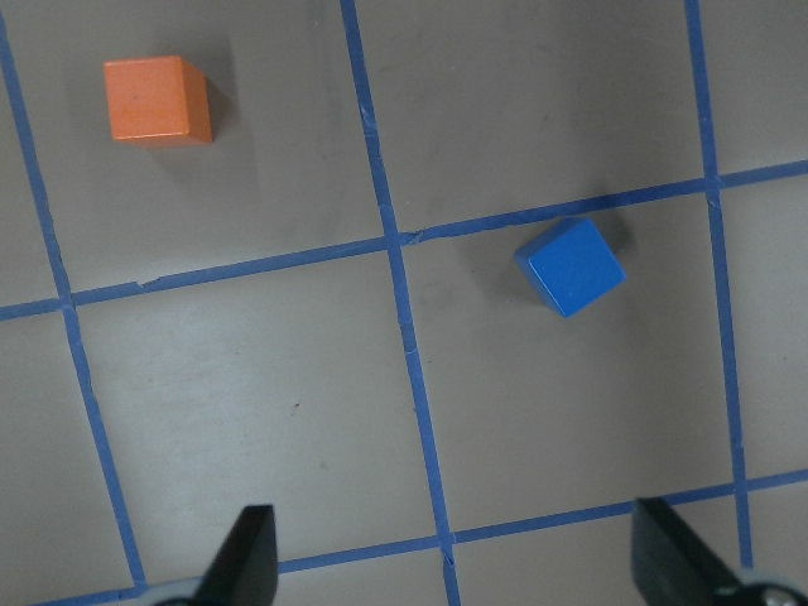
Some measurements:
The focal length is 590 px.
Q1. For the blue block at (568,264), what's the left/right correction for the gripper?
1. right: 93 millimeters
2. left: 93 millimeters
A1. 1.

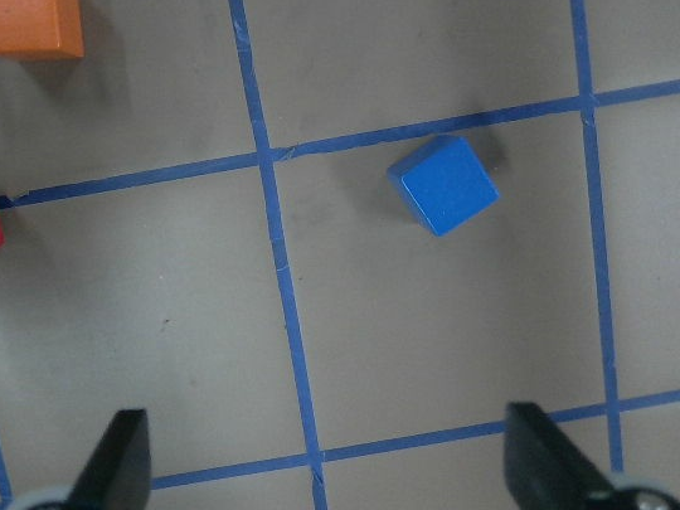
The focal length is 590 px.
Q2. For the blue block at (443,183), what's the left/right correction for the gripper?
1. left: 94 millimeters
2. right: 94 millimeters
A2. 2.

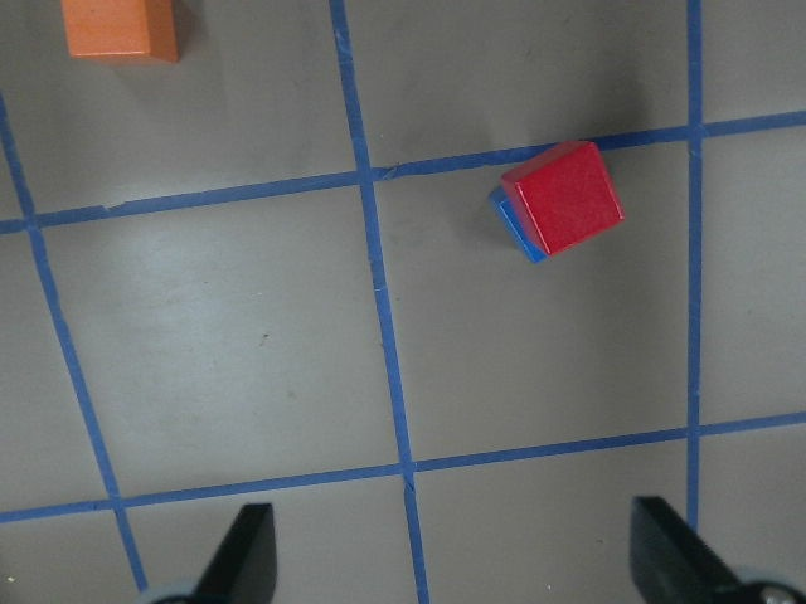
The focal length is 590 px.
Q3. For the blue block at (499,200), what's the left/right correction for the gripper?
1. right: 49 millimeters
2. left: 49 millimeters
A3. 1.

